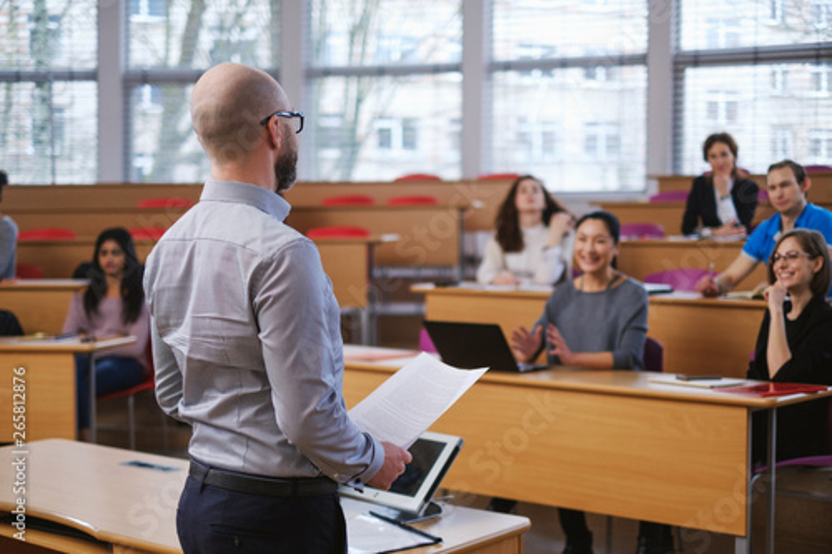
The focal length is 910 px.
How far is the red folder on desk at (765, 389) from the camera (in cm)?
251.8
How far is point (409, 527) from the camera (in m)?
1.73
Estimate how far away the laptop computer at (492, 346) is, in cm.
286.1
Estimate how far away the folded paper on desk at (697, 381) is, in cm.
261.4
